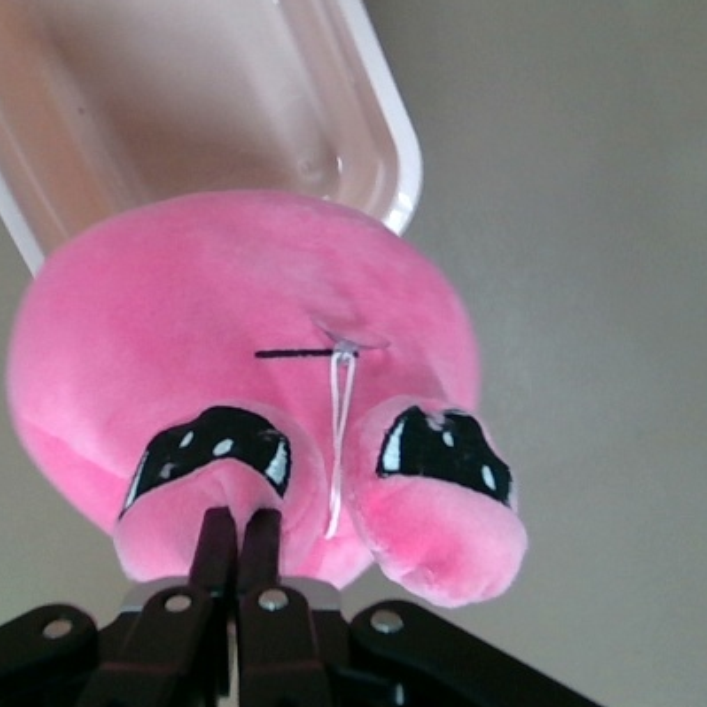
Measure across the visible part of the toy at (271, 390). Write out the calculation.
Actual size ≈ 13.9 cm
Endpoints: (8, 368), (473, 408)
Apparent size = √((473 − 8)² + (408 − 368)²) = 467 px
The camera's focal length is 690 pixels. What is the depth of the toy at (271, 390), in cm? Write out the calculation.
Depth = focal length × actual size / apparent size = 690 × 13.9 / 467 = 20.5 cm
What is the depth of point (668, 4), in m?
0.506
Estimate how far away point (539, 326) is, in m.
0.555
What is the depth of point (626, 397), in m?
0.567
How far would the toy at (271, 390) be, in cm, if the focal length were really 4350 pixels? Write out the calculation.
Depth = focal length × actual size / apparent size = 4350 × 13.9 / 467 = 129.5 cm
